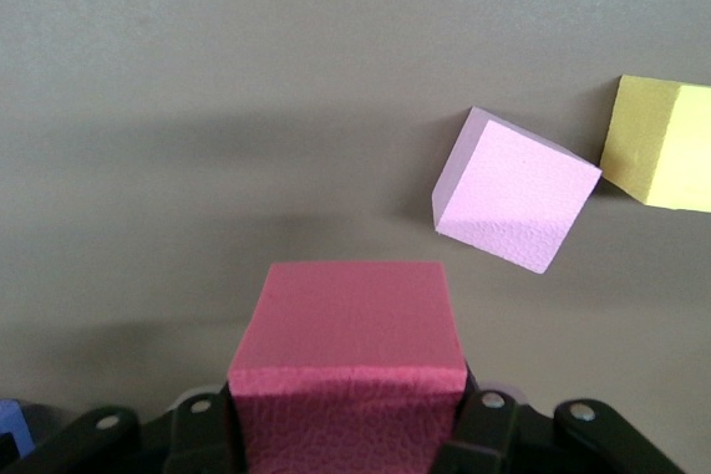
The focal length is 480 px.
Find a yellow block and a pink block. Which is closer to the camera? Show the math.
Yellow block: at (691, 147), depth ≈ 22.3 cm
Pink block: at (349, 371), depth ≈ 11.6 cm
Depths: 11.6 < 22.3
Closer: pink block
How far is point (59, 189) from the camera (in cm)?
30.8
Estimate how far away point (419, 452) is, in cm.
12.2
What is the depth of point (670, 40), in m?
0.27
